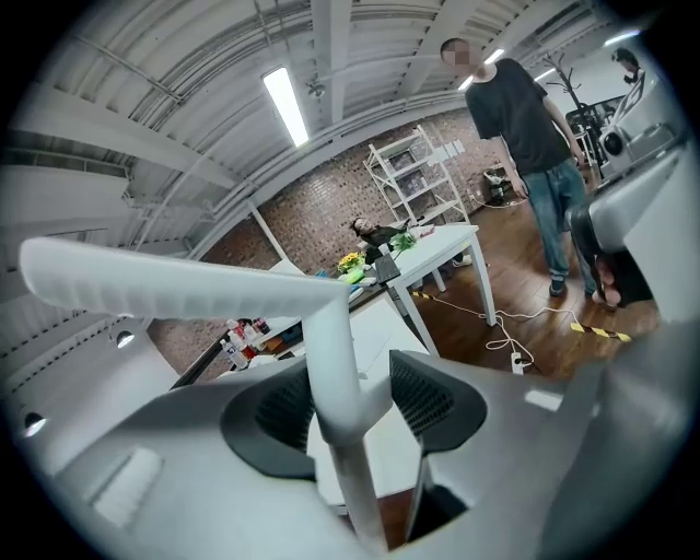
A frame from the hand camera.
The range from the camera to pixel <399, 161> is 275.6 centimetres.
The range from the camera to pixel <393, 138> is 267.1 centimetres.
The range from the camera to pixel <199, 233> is 274.9 centimetres.
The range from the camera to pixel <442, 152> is 277.7 centimetres.
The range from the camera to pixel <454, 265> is 197.0 centimetres.
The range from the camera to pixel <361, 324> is 64.3 centimetres.
